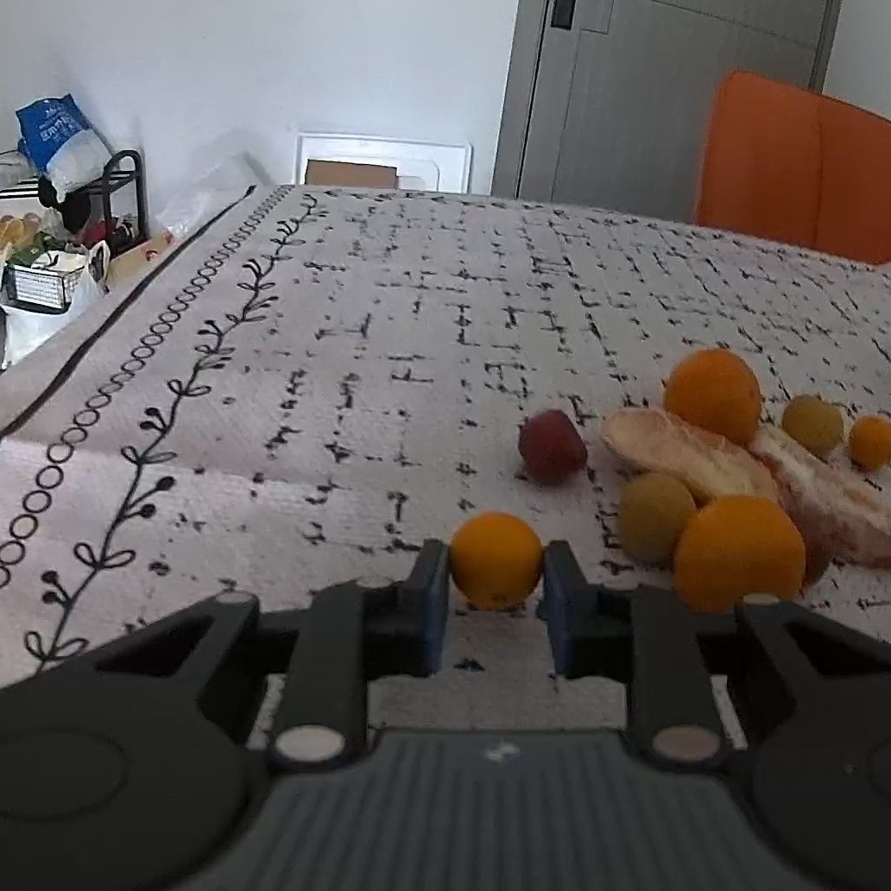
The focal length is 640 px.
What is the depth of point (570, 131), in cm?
161.6
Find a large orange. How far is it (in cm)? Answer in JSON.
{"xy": [738, 546], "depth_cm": 16.3}
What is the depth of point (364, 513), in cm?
19.4
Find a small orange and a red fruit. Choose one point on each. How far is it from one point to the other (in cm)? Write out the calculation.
Small orange: at (710, 390), depth ≈ 23.1 cm
Red fruit: at (551, 445), depth ≈ 21.3 cm
Gap in the image plane ≈ 6.4 cm
Depth gap = 23.1 - 21.3 = 1.8 cm
Total distance = √(gap in the image plane² + depth gap²) = √(6.4² + 1.8²) = 6.6 cm
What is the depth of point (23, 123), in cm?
122.5
